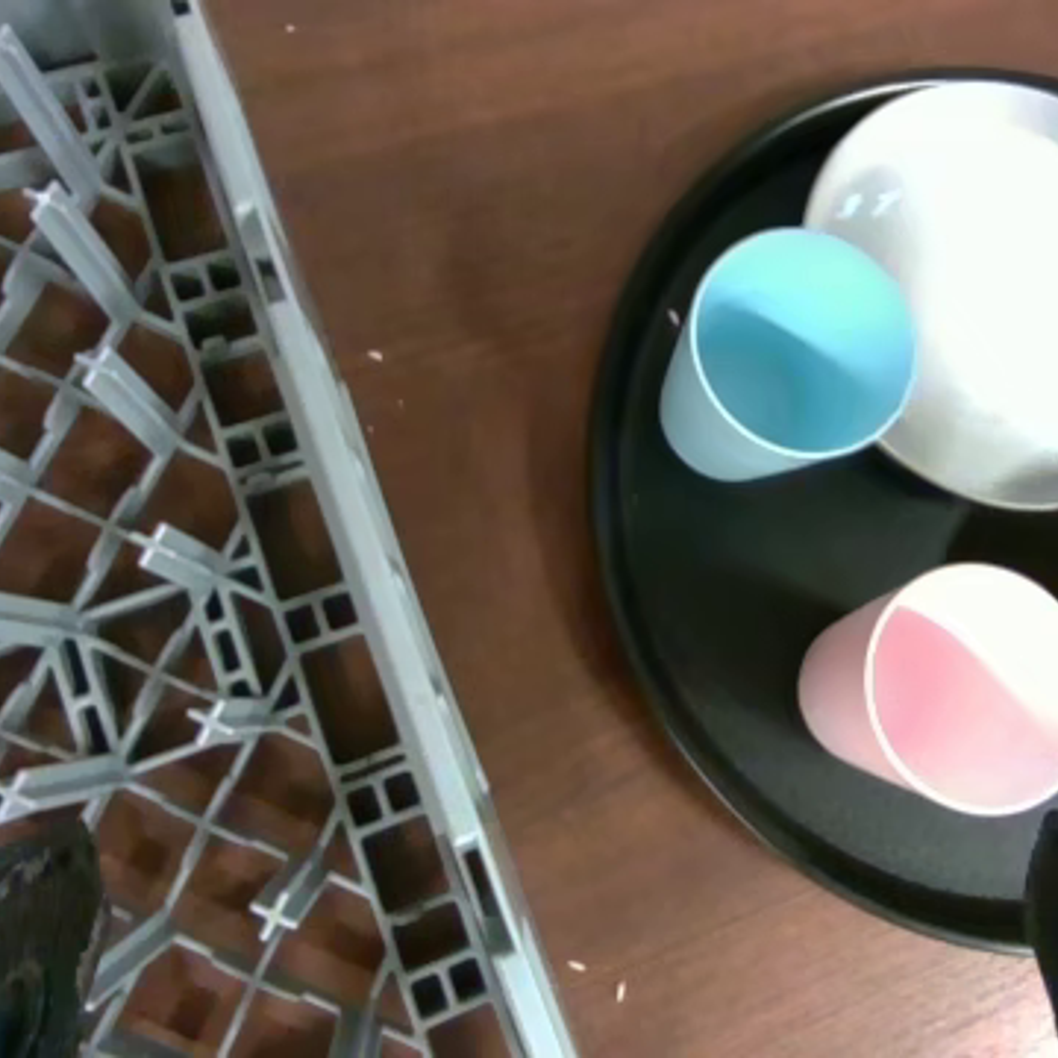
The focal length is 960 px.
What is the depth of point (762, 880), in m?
0.36
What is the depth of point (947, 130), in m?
0.41
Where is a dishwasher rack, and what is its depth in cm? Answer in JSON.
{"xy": [19, 310], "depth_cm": 34.8}
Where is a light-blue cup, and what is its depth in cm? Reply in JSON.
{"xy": [794, 351], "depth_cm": 35.3}
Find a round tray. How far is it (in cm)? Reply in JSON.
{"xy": [742, 562], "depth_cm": 37.9}
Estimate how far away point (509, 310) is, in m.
0.39
